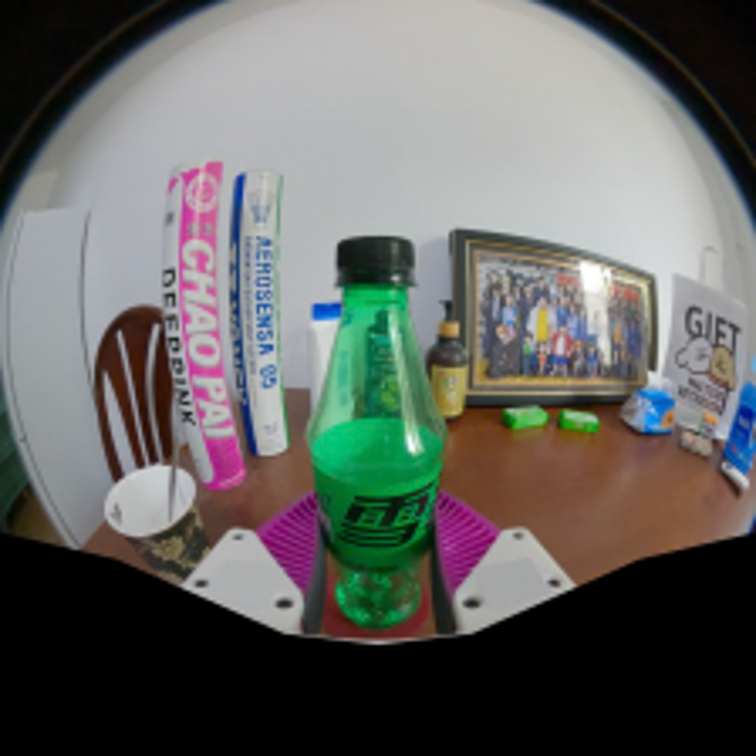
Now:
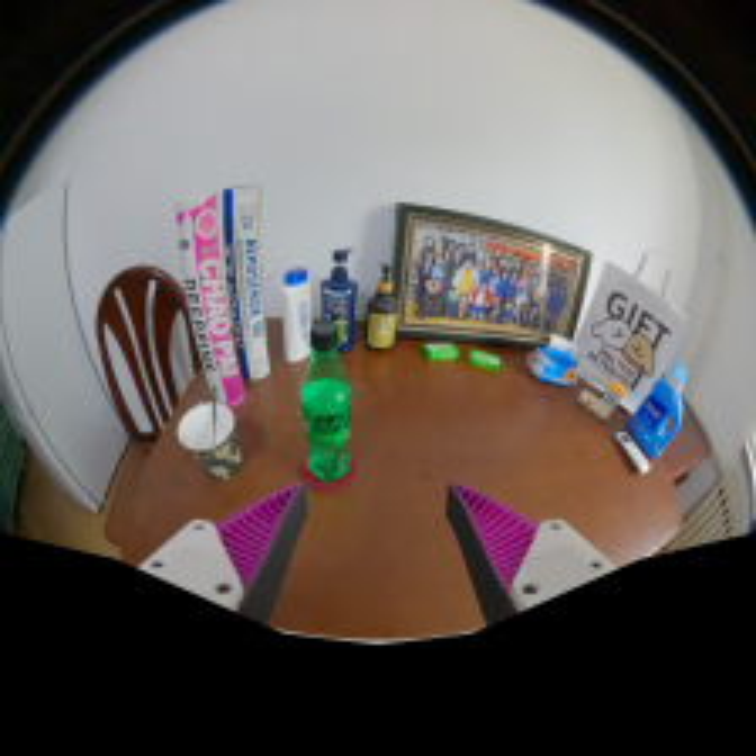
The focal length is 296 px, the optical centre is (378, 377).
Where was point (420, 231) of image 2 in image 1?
[481, 264]
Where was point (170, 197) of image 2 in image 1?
hidden
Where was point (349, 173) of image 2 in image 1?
[389, 203]
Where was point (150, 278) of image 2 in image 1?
[153, 321]
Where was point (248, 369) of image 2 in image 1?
[254, 438]
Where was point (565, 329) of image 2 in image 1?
[646, 373]
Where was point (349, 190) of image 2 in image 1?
[391, 223]
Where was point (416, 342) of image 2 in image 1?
[492, 410]
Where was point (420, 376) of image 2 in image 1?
[508, 449]
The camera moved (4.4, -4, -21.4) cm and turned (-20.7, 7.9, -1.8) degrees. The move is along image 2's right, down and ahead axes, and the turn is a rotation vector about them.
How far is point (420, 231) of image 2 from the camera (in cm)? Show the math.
Match in image 1: (481, 264)
Lens distortion: too large to triangulate
Depth ≈ 66.2 cm
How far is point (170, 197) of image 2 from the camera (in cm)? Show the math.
Match in image 1: hidden, so can't triangulate
Depth ≈ 54.6 cm
